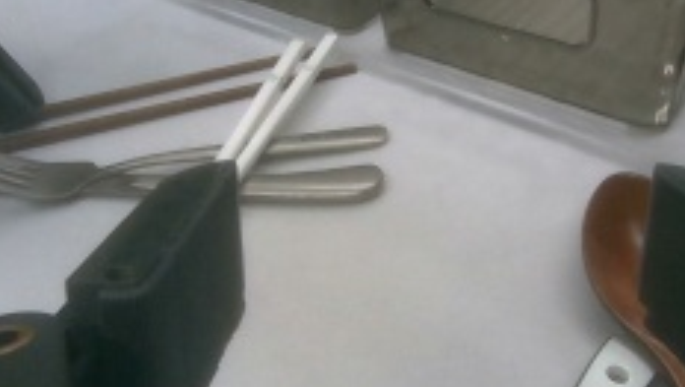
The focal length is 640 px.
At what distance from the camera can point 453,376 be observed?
0.197 m

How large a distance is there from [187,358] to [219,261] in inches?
0.60

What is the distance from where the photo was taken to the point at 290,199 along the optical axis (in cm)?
26.4

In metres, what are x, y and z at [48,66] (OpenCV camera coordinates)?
(-0.171, -0.075, 0.382)

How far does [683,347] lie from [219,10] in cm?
36.3

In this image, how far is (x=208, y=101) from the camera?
326 mm

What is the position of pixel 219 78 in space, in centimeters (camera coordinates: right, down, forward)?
(-6.5, -6.1, 34.3)

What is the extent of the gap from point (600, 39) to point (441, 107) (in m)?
0.077

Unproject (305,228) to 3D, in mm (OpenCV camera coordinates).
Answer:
(-14, 14, 252)

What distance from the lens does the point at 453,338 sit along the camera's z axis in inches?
8.12

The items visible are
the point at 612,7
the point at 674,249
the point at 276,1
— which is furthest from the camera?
the point at 276,1

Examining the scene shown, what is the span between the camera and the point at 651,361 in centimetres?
17.8

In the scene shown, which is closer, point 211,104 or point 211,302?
point 211,302

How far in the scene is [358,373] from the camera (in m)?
0.203

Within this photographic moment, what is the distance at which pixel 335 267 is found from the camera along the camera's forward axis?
0.775ft

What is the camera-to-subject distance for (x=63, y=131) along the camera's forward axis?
328mm

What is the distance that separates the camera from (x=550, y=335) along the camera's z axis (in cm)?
20.0

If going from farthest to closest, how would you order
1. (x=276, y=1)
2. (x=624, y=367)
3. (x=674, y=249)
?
(x=276, y=1) > (x=624, y=367) > (x=674, y=249)

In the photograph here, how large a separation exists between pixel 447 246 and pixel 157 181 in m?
0.129

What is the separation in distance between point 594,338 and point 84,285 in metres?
0.170

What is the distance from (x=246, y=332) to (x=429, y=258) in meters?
0.068

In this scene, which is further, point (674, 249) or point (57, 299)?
point (57, 299)

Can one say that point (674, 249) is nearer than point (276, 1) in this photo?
Yes
